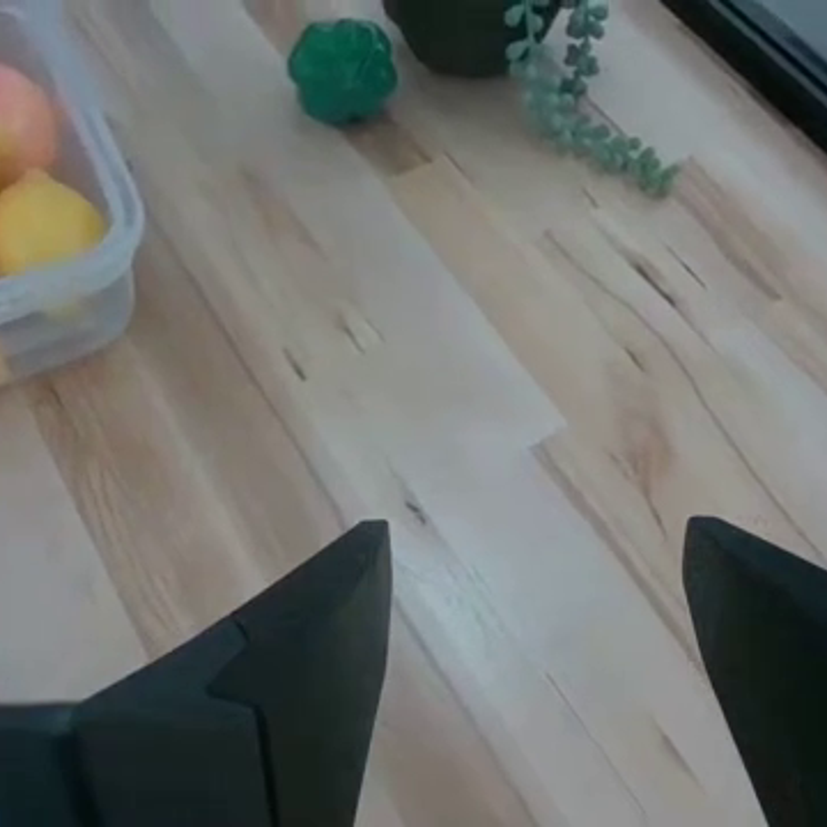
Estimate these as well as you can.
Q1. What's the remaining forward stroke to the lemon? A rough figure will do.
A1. 7 inches.

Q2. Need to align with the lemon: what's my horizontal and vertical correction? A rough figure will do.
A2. Left 6 inches / up 1 inch.

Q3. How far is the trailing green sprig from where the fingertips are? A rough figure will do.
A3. 13 inches.

